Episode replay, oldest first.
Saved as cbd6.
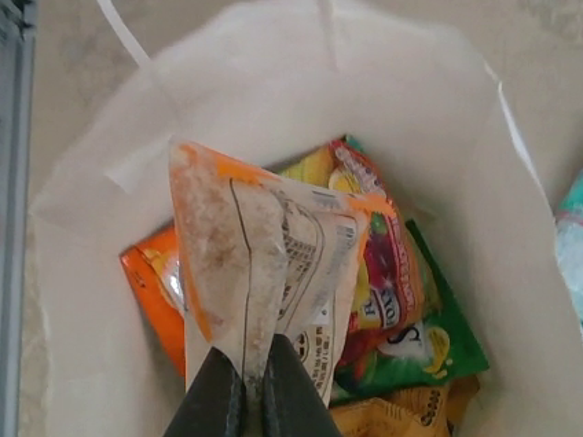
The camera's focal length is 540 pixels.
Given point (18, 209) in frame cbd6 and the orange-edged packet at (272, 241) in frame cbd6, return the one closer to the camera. Pretty sure it's the orange-edged packet at (272, 241) in frame cbd6.
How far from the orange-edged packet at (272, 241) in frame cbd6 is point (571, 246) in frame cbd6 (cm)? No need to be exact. About 35 centimeters, straight-line.
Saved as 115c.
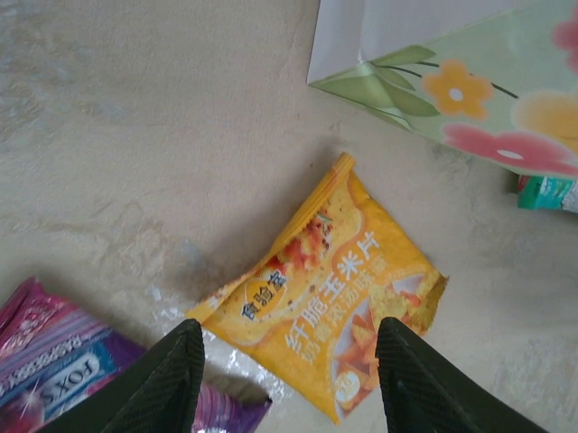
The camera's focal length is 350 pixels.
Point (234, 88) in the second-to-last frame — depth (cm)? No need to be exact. Point (234, 88) in the second-to-last frame sits about 23 centimeters away.
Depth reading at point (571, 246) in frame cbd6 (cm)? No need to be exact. It's about 38 centimeters away.
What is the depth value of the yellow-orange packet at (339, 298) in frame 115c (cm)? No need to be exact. 23 centimeters, roughly.
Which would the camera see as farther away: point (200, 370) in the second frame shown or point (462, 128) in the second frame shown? Point (462, 128) in the second frame shown lies farther out.
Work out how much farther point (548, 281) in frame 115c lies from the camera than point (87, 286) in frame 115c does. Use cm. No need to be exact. Looks like 15 centimeters.
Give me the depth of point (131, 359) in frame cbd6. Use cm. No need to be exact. 26 centimeters or so.
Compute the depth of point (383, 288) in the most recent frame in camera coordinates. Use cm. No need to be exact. Estimated at 24 centimeters.
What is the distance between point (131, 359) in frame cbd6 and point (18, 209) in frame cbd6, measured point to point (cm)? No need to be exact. Roughly 31 centimeters in a straight line.
